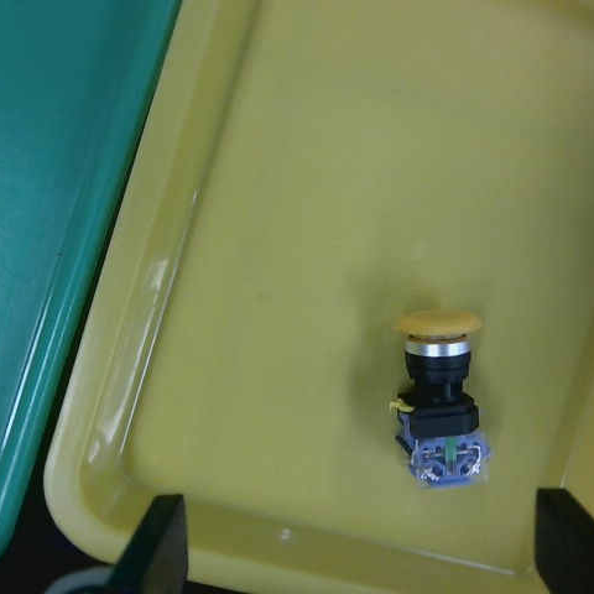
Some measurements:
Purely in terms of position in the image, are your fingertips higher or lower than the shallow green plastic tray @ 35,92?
lower
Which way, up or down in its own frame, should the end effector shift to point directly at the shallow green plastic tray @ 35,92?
up
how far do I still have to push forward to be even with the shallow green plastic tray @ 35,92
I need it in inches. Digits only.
4.2
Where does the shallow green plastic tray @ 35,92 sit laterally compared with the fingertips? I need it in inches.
5.3 left
